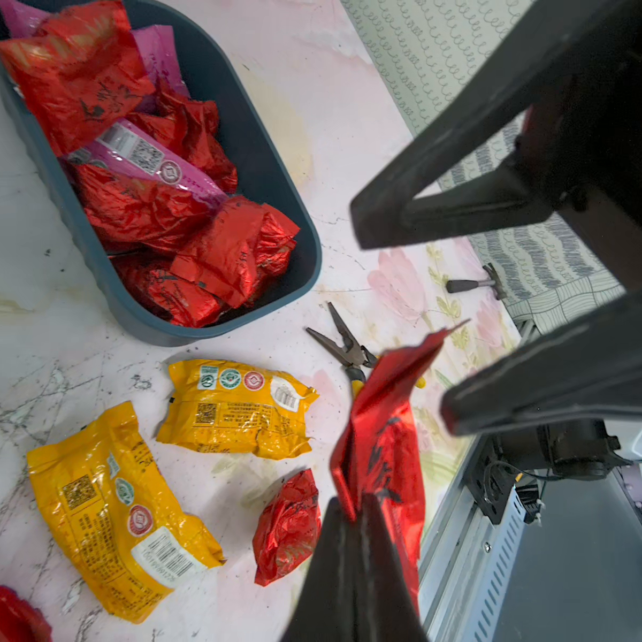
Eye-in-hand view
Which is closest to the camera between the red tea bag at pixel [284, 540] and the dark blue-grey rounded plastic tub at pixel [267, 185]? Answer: The nearer one is the red tea bag.
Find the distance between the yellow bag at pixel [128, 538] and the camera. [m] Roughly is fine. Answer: Maybe 0.19 metres.
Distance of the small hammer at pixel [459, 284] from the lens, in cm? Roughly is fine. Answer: Maybe 56 centimetres.
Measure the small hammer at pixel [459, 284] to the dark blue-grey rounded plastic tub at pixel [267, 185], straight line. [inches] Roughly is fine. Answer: 14 inches
